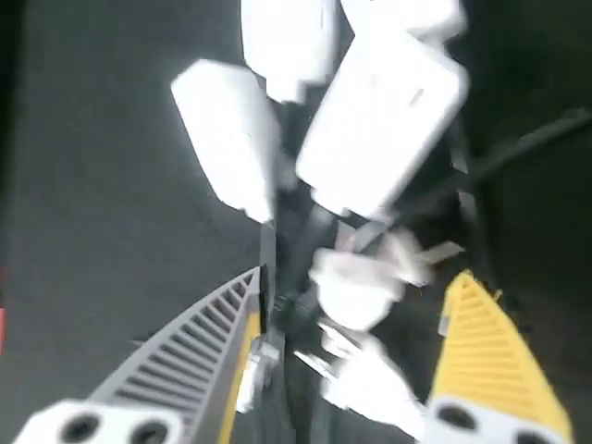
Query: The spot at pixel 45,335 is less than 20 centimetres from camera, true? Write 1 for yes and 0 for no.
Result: 0
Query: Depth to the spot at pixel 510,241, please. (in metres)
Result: 0.132 metres
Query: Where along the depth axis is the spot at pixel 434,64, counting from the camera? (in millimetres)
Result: 114 millimetres
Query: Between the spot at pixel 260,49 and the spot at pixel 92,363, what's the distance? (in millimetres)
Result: 224 millimetres
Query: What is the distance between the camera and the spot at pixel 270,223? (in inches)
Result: 7.1 inches
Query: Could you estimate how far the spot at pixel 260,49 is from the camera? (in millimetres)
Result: 149 millimetres
